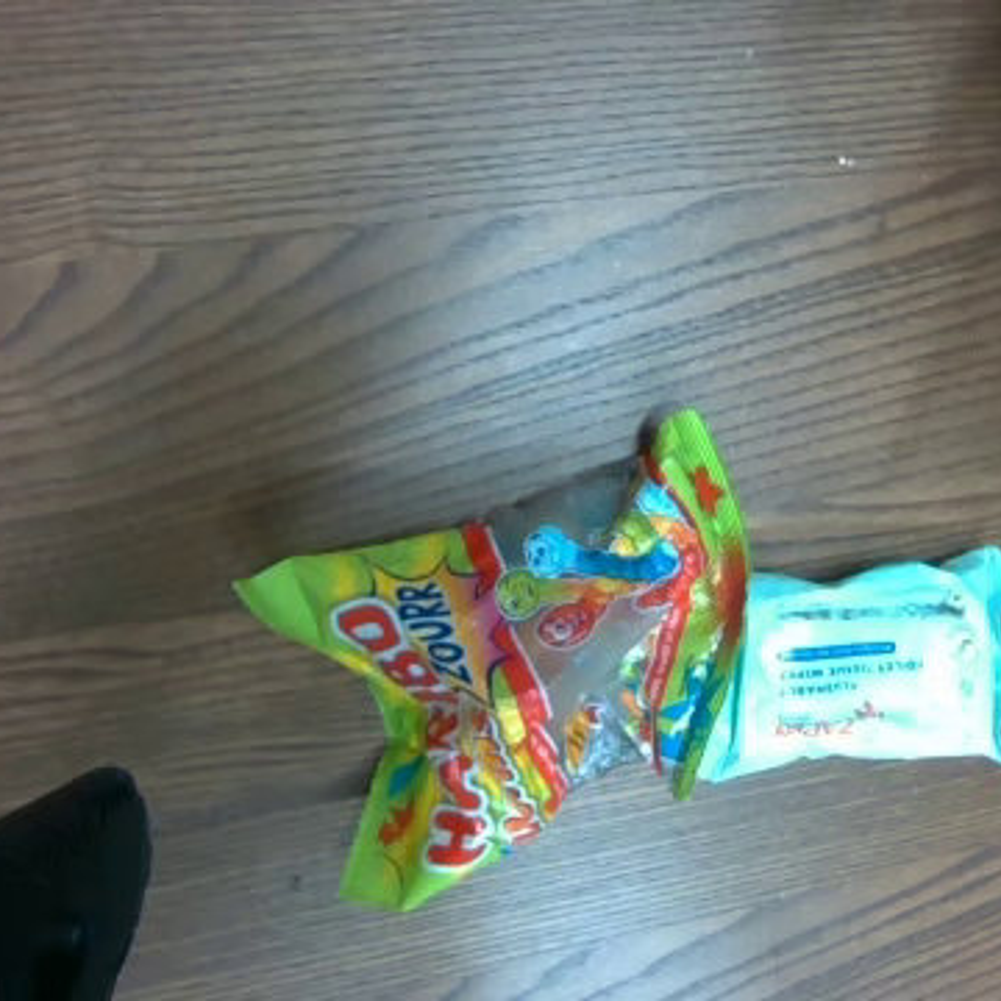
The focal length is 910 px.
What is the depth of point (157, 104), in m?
0.29
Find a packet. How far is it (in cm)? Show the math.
Pixel: (874, 668)
Edges: (851, 580), (860, 758)
Size in pixels = √((860 - 851)² + (758 - 580)²) = 178 px
Actual size ≈ 6.6 cm
Depth = focal length × actual size / size in pixels = 910 × 6.6 / 178 = 33.7 cm
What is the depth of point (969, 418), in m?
0.36
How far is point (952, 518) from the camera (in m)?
0.37
